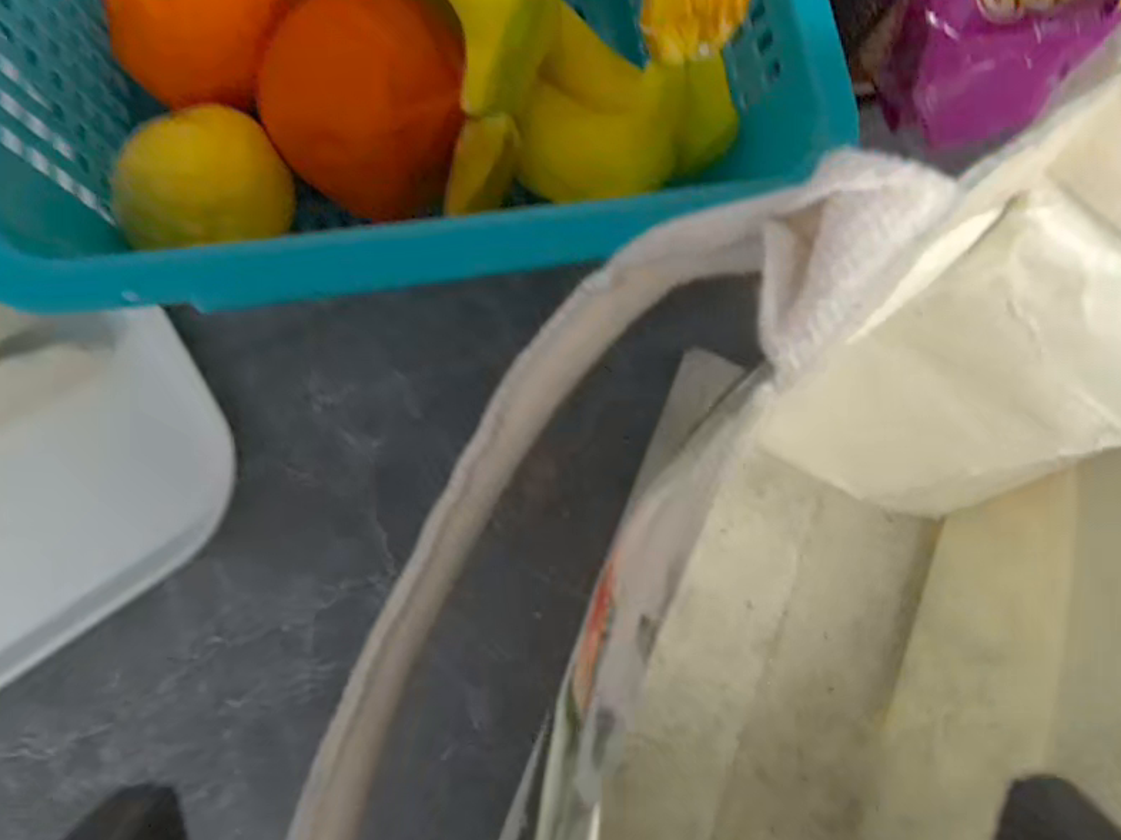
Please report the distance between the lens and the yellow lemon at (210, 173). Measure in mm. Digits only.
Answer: 313
